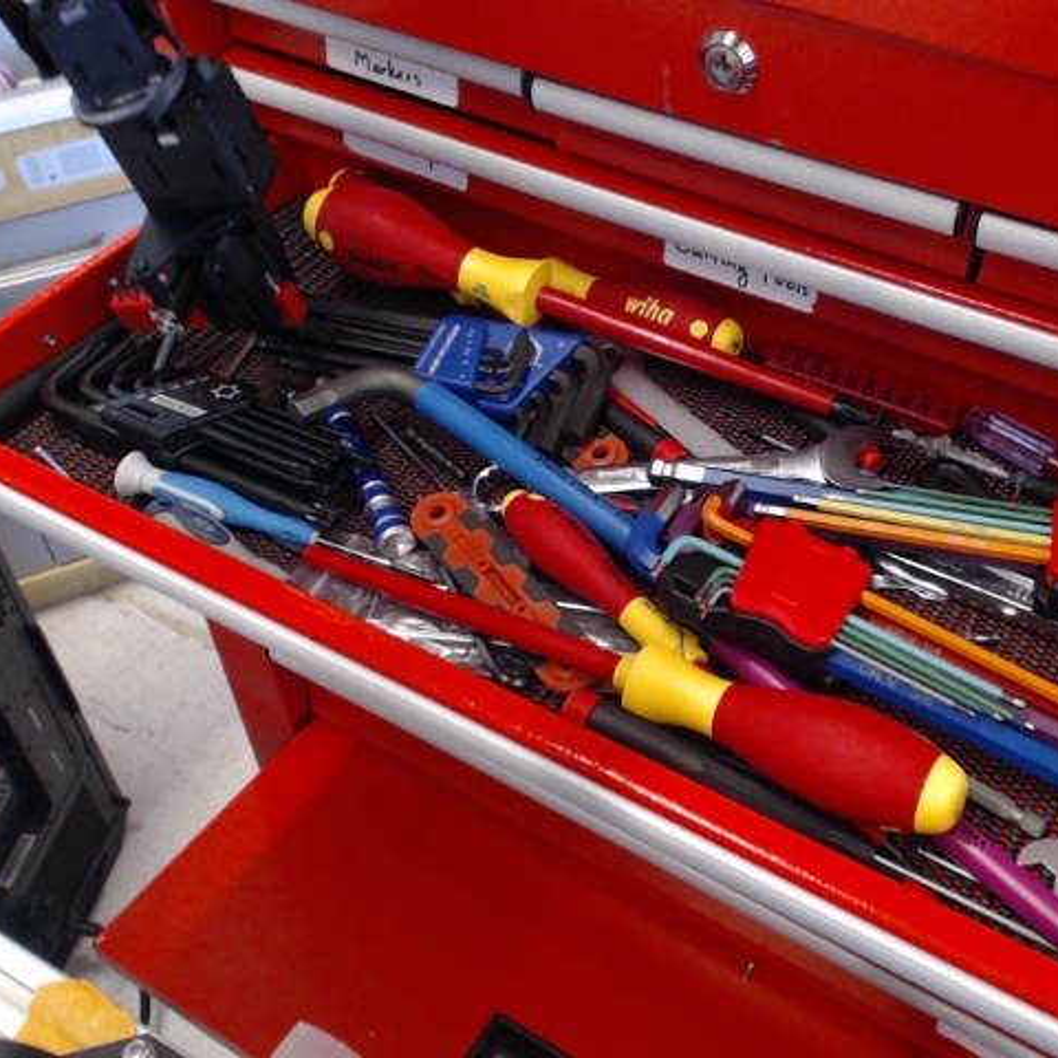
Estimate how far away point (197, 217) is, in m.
0.490
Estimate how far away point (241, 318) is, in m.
0.539
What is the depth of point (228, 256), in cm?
50.8
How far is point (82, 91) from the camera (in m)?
0.461
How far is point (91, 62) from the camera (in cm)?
45.5
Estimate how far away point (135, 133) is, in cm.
47.3
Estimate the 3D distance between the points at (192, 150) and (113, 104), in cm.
2.9
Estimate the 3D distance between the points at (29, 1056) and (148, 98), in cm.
32.7
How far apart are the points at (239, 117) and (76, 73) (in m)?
0.054
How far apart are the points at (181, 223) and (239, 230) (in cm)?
4.6
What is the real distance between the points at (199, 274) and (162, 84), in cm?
7.1
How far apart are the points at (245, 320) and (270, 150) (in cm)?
7.3
